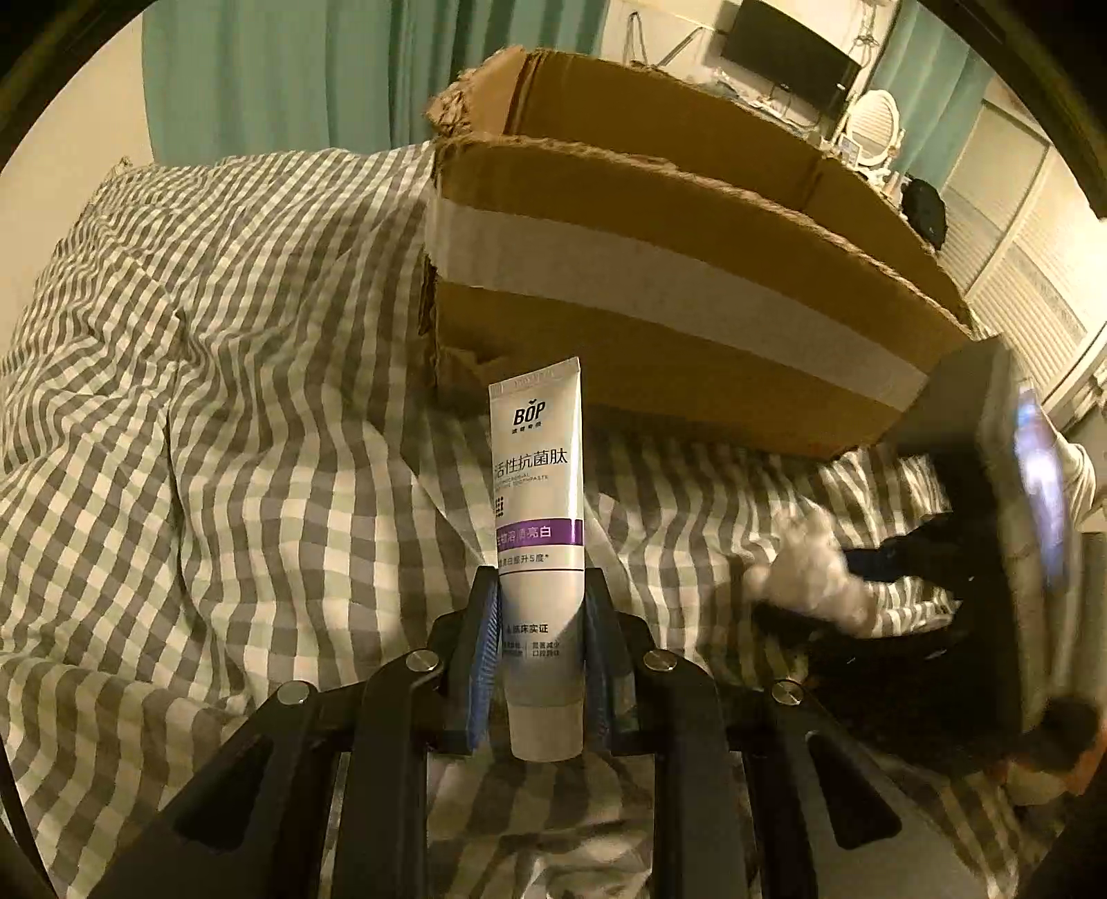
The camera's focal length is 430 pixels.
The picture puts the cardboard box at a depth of 4.6in.
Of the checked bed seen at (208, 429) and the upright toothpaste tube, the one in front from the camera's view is the upright toothpaste tube.
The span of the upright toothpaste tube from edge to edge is 0.9in.
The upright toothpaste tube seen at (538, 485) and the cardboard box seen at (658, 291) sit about 2.6in from each other.
